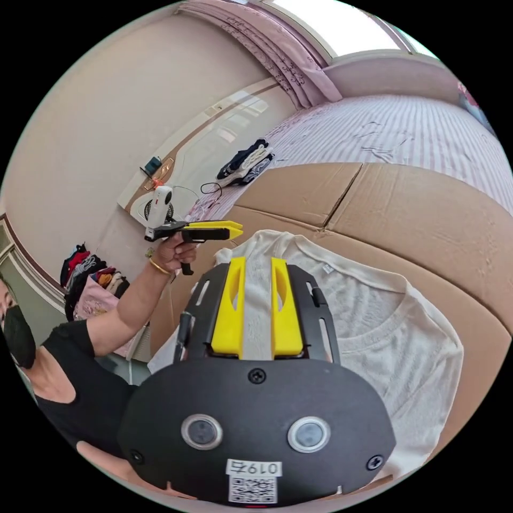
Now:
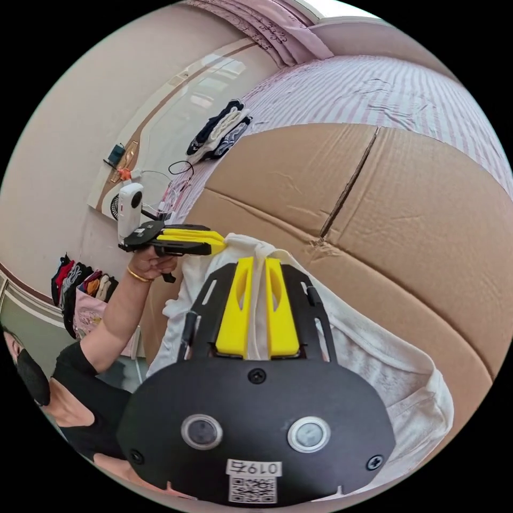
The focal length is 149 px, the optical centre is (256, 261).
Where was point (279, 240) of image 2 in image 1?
[295, 231]
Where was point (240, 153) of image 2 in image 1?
[264, 181]
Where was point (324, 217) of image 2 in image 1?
[324, 216]
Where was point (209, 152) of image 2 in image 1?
[238, 178]
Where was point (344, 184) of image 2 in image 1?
[337, 198]
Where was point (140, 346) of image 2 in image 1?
[139, 347]
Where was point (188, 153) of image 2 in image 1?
[219, 178]
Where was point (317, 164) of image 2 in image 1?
[322, 188]
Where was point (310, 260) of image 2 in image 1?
[316, 239]
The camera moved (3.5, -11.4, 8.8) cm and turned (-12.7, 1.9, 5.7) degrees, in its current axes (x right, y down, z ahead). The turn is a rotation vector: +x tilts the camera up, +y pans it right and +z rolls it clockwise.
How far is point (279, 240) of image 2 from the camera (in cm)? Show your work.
In image 1: (295, 231)
Lens distortion: small
Without the rotation = (295, 231) rotated by (12.7, -1.9, -5.7) degrees = (287, 191)
Disparity in y = 191 - 240 = -49 px
Pixels from centre = 191 - 261 = -70 px
Depth = (focal length × move down - pixels from centre × move ahead) / disparity = (149 × (-11.4) - (-70) × 8.8) / (-49) = (-1698.6 - (-616)) / (-49) = -1082.6 / (-49) = 22.1 cm
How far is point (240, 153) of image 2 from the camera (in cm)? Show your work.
In image 1: (264, 181)
Lens distortion: too large to triangulate
Depth ≈ 41.6 cm
